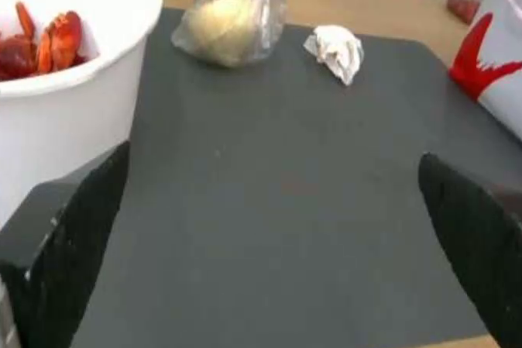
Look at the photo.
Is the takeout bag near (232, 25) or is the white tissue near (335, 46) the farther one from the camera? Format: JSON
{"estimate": "white tissue"}

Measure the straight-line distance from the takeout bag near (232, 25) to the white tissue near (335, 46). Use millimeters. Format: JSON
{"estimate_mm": 133}

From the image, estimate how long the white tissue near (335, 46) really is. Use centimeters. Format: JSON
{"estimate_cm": 6.7}

